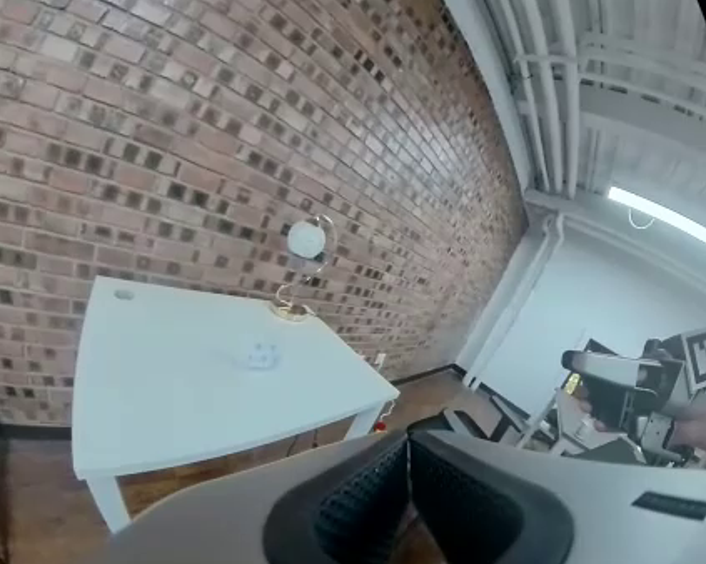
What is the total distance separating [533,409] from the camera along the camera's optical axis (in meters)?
2.447

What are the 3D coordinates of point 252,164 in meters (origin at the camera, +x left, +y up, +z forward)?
(0.342, 0.391, 0.810)

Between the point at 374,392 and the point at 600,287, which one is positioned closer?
the point at 374,392

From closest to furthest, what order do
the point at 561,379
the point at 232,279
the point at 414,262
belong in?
the point at 232,279
the point at 414,262
the point at 561,379

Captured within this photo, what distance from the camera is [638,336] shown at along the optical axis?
70.11 inches

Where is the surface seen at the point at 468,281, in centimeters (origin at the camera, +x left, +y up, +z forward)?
(-115.7, 2.1, 236.5)

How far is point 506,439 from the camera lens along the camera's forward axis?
1.954 meters

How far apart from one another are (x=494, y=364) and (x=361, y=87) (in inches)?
128.86

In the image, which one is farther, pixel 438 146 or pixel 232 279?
pixel 438 146

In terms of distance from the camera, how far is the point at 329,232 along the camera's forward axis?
3.697 ft

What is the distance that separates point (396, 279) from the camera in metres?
1.577

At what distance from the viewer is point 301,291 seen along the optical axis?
1.168m

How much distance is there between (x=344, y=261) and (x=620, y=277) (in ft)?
10.994

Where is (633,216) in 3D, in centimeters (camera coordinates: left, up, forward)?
(-274.0, 75.7, 154.5)

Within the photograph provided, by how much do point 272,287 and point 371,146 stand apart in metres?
0.738

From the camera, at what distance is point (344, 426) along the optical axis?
151.7 centimetres

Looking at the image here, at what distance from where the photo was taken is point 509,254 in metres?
2.916

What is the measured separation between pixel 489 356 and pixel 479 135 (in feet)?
8.607

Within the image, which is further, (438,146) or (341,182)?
(438,146)

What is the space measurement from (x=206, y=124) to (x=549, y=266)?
139.32 inches

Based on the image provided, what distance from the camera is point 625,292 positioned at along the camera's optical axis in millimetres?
1966

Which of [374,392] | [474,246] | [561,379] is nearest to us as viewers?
[374,392]

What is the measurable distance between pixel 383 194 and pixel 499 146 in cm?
128.1
